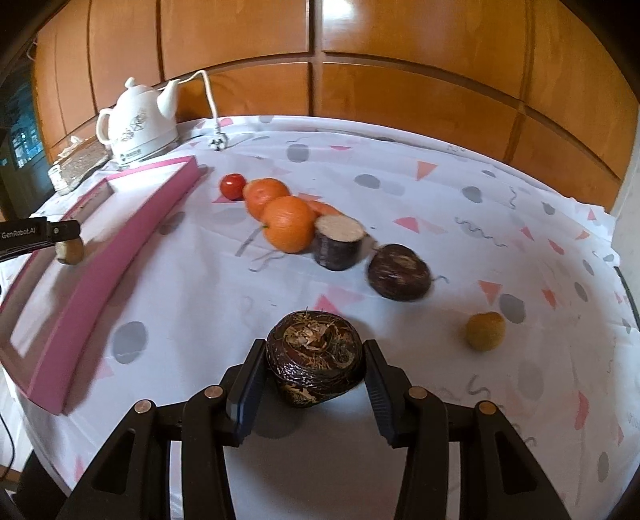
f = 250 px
Of the surface at (152, 378) and the surface at (127, 271), the more remote from the camera is the surface at (127, 271).
Relative to the camera, the surface at (393, 392) sits at a depth of 0.078 m.
The camera sees the surface at (318, 359) at a depth of 0.099 m.
